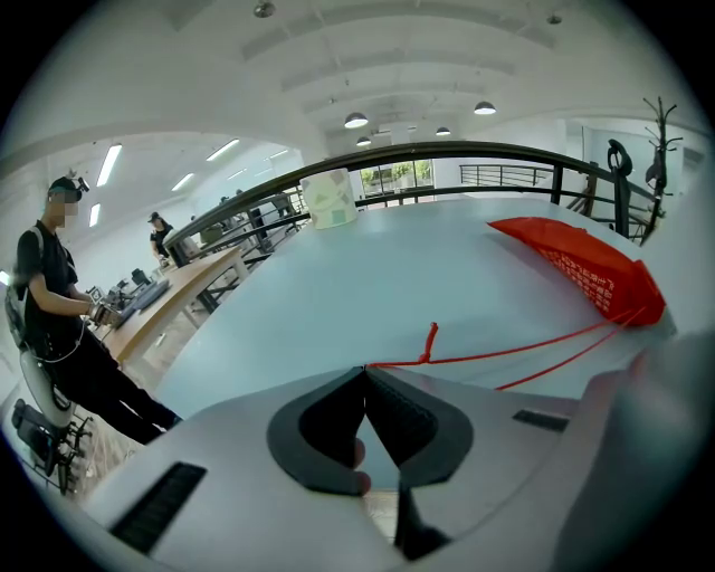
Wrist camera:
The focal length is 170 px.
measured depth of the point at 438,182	504.0cm
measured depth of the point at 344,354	15.0cm
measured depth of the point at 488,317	14.5cm
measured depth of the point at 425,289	20.3cm
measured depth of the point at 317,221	56.6cm
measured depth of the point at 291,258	39.3cm
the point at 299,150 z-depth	370.6cm
